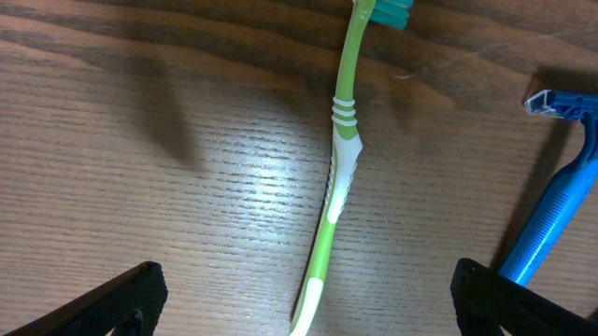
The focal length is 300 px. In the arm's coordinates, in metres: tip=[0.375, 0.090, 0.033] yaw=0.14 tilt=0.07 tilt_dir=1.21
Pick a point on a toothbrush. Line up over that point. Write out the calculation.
Toothbrush: pixel (334, 187)
Going straight down, the gripper lands at: (295, 205)
Offset right in the picture: about 0.014 m
Offset up in the picture: about 0.015 m
Picture right, in the arm's axes = (cos(yaw), sin(yaw)) = (cos(0.14), sin(0.14)) = (0.990, 0.140)
Picture up, in the arm's axes = (-sin(yaw), cos(yaw)) = (-0.140, 0.990)
Move = offset right * picture right + offset up * picture up = 0.014 * (0.990, 0.140) + 0.015 * (-0.140, 0.990) = (0.012, 0.017) m
Target = tip + move = (0.375, 0.090) + (0.012, 0.017) = (0.387, 0.107) m
Distance to move = sqrt(0.012^2 + 0.017^2) = 0.021 m
Lined up to begin with (within 0.02 m)? 0.021 >= 0.02, so no
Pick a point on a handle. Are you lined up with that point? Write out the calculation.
Handle: pixel (304, 303)
Going straight down, the gripper lands at: (295, 205)
Offset right in the picture: about 0.004 m
Offset up in the picture: about -0.050 m
Picture right, in the arm's axes = (cos(yaw), sin(yaw)) = (cos(0.14), sin(0.14)) = (0.990, 0.140)
Picture up, in the arm's axes = (-sin(yaw), cos(yaw)) = (-0.140, 0.990)
Move = offset right * picture right + offset up * picture up = 0.004 * (0.990, 0.140) + (-0.050) * (-0.140, 0.990) = (0.011, -0.049) m
Target = tip + move = (0.375, 0.090) + (0.011, -0.049) = (0.386, 0.041) m
Distance to move = sqrt(0.011^2 + (-0.049)^2) = 0.050 m
Lined up (within 0.02 m)? 0.050 >= 0.02, so no
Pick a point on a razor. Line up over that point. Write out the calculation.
Razor: pixel (552, 215)
Going straight down, the gripper lands at: (295, 205)
Offset right in the picture: about 0.105 m
Offset up in the picture: about 0.004 m
Picture right, in the arm's axes = (cos(yaw), sin(yaw)) = (cos(0.14), sin(0.14)) = (0.990, 0.140)
Picture up, in the arm's axes = (-sin(yaw), cos(yaw)) = (-0.140, 0.990)
Move = offset right * picture right + offset up * picture up = 0.105 * (0.990, 0.140) + 0.004 * (-0.140, 0.990) = (0.103, 0.019) m
Target = tip + move = (0.375, 0.090) + (0.103, 0.019) = (0.478, 0.109) m
Distance to move = sqrt(0.103^2 + 0.019^2) = 0.105 m
Lined up to begin with (within 0.02 m)? 0.105 >= 0.02, so no
